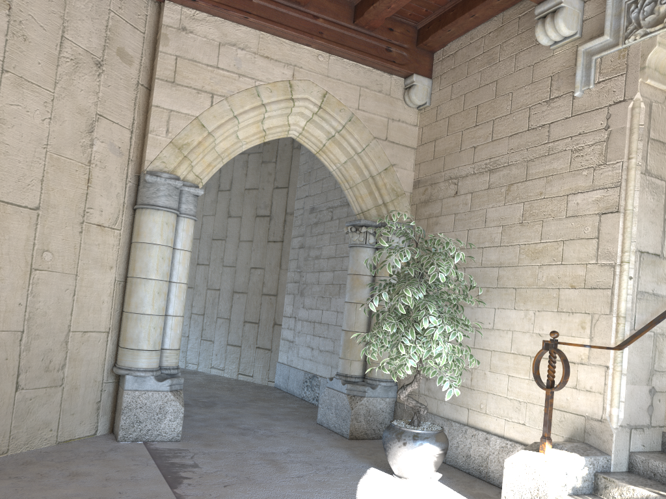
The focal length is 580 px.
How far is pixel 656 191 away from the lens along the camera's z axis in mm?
3057

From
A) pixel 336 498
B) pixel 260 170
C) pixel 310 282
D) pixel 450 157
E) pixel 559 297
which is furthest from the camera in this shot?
pixel 260 170

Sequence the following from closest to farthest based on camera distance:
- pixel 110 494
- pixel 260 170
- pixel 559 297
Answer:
pixel 110 494 → pixel 559 297 → pixel 260 170

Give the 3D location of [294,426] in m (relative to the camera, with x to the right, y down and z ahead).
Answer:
(-0.31, 1.23, 4.71)

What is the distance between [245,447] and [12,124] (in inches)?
94.1

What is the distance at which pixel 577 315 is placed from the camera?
317 cm

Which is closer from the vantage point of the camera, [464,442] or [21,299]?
[21,299]

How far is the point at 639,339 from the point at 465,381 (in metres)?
1.23

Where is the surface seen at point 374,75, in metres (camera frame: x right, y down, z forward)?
(0.34, -1.61, 4.62)

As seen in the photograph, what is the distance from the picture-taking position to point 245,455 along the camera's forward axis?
3652 mm

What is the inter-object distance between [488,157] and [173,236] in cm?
223

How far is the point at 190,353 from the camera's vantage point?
7.79 meters

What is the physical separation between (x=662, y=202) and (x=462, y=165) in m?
1.47

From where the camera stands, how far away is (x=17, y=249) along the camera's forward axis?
10.2 ft

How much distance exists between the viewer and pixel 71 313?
3501 millimetres

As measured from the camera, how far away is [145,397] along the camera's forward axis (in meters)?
3.74

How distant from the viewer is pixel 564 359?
2810mm

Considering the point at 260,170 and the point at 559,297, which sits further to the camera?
the point at 260,170

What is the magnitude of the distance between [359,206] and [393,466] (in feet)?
7.09

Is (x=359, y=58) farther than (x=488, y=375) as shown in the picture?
Yes

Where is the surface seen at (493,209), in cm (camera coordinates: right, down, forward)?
(108, -45, 387)

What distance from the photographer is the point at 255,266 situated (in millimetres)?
7296

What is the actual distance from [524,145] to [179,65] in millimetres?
2361
